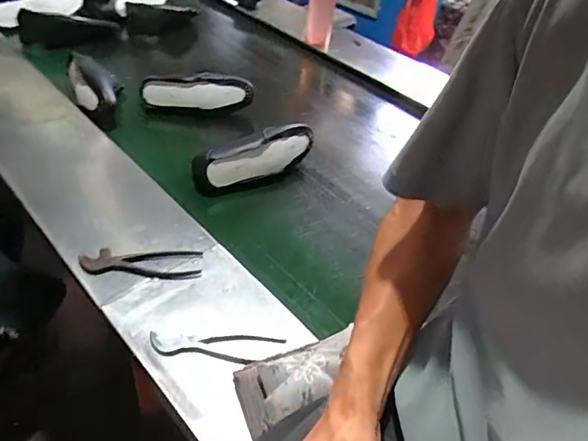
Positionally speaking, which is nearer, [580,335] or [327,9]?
[580,335]

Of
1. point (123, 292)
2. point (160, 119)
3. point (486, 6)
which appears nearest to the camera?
point (123, 292)

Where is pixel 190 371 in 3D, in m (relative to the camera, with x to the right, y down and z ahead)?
(-0.146, 0.212, 0.659)

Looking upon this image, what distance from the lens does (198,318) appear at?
2.364 ft

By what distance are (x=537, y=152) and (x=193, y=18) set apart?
1.567 meters

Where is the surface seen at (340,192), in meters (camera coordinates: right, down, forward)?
(0.104, -0.062, 1.045)

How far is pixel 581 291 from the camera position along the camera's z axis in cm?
26.1

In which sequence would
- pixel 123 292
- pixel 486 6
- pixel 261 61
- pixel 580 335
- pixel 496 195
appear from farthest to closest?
pixel 486 6 > pixel 261 61 > pixel 123 292 > pixel 496 195 > pixel 580 335

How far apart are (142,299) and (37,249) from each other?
497mm

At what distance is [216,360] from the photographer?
2.222ft

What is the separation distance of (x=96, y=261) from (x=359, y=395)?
55.6cm

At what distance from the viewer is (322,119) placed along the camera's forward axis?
4.646 feet

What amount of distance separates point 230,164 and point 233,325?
369 mm

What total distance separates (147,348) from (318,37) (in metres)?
1.171

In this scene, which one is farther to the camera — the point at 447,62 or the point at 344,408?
the point at 447,62

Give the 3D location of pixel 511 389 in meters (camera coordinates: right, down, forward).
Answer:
(0.145, 0.113, 0.313)

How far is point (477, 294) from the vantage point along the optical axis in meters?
0.351

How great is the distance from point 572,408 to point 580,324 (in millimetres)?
49

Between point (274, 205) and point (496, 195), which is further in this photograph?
point (274, 205)

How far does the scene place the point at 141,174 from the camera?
1.073 meters

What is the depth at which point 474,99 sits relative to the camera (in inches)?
13.83

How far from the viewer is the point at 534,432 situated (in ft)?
0.944

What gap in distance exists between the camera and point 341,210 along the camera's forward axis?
39.33 inches
